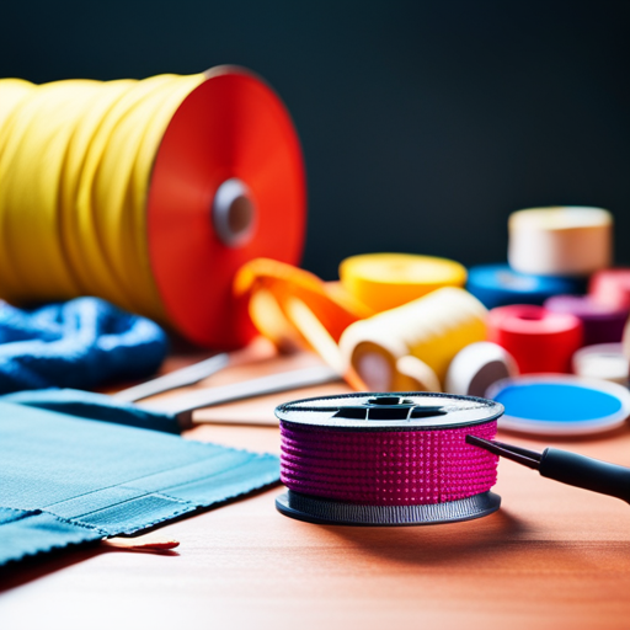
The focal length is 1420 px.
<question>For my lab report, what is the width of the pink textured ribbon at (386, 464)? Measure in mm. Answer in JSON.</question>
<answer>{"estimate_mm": 20}</answer>
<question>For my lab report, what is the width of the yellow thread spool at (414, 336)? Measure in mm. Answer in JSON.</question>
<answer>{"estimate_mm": 33}</answer>
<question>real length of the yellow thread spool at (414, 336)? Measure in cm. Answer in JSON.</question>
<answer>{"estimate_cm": 5.8}</answer>
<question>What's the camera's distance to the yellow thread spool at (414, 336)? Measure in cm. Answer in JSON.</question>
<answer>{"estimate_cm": 54.3}</answer>
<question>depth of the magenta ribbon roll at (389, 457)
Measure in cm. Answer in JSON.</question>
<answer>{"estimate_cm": 39.8}</answer>
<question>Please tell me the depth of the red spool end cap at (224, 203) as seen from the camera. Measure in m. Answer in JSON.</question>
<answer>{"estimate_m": 0.654}</answer>
